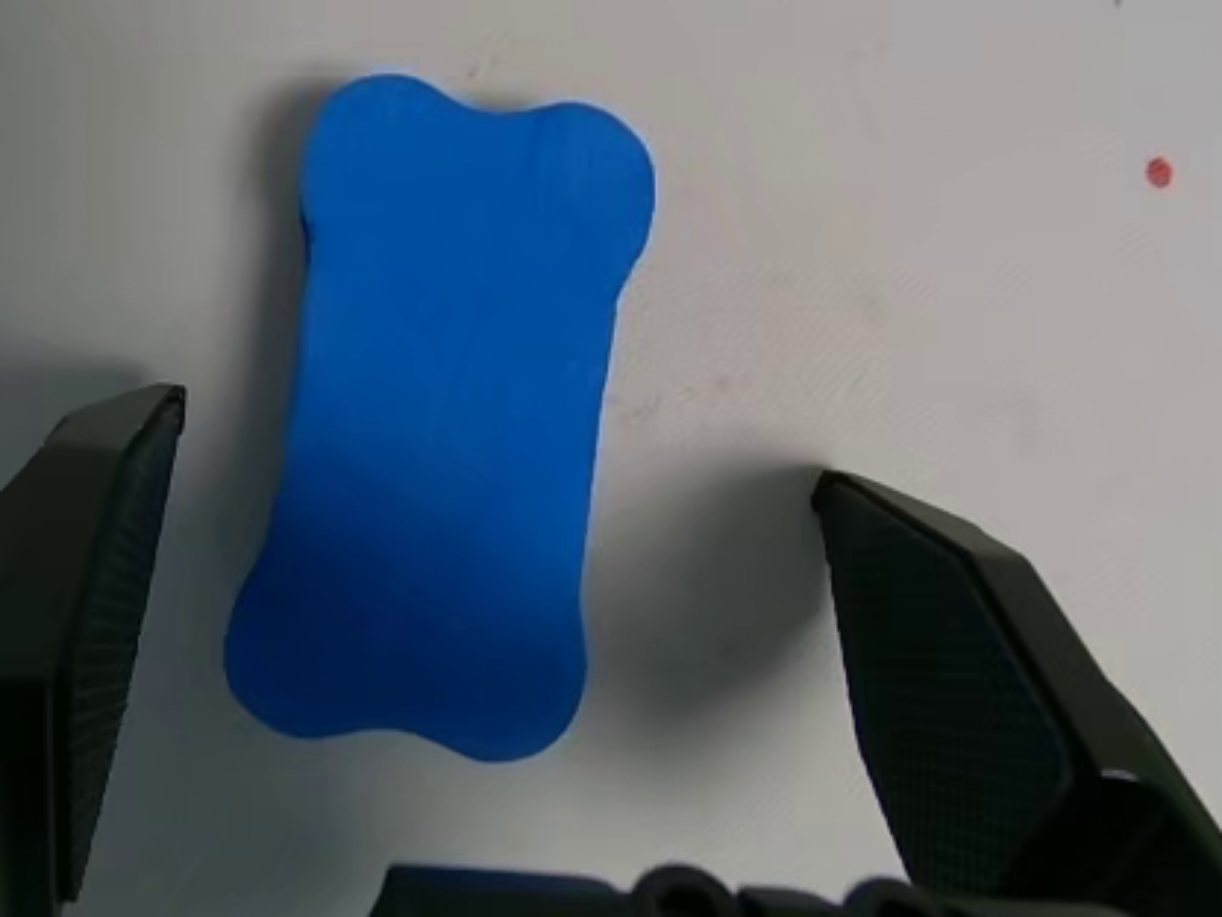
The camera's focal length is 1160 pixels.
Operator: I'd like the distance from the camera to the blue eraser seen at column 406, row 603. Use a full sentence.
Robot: From where the picture was taken, the blue eraser seen at column 406, row 603 is about 14.3 cm away.
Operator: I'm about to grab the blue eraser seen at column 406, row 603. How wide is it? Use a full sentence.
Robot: The estimated width of the blue eraser seen at column 406, row 603 is 3.8 cm.
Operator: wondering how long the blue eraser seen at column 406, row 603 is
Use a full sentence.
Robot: In real life, the blue eraser seen at column 406, row 603 is about 7.7 cm long.
